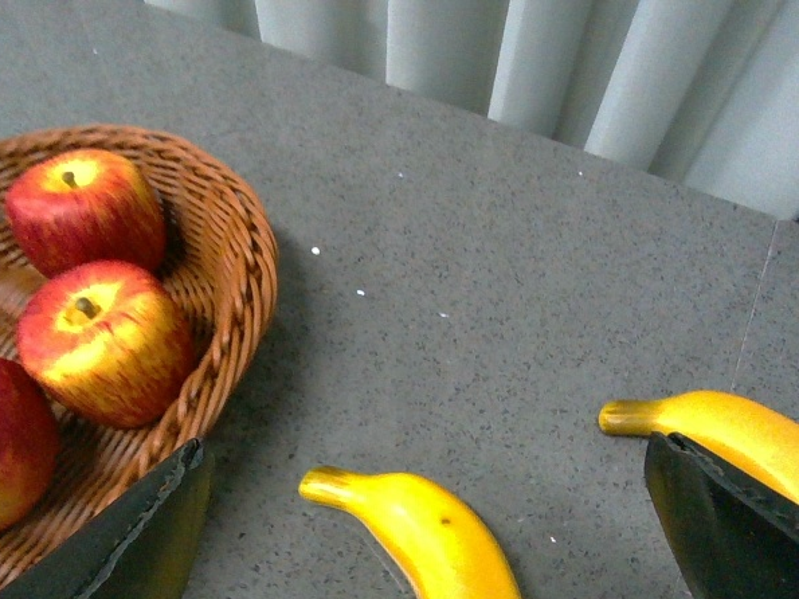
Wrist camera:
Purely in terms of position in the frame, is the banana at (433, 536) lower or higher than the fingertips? In the frame, the banana at (433, 536) appears lower than the fingertips.
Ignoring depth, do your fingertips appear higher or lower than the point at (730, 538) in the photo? In the photo, the fingertips appear higher than the point at (730, 538).
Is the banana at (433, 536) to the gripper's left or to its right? Right, that's it.
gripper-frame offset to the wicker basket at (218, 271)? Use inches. Go 3.6 in left, 2.0 in down and 7.6 in forward.
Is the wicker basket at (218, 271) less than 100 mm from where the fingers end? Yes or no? no
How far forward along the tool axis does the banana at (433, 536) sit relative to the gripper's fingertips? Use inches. Approximately 2.5 in.
